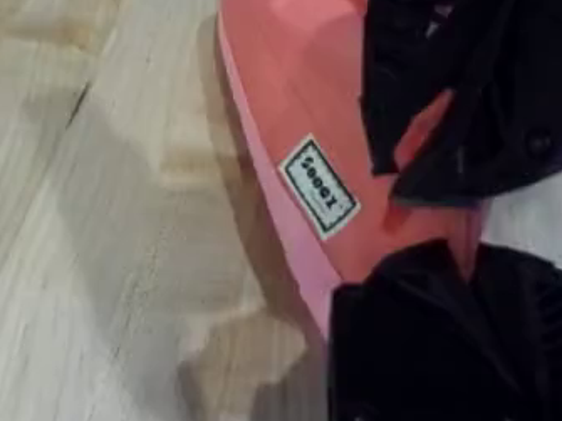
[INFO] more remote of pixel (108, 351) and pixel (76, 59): pixel (76, 59)
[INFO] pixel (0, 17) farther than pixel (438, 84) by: 14.8 cm
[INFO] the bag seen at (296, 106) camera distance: 23.9 cm
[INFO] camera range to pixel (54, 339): 23.0 cm
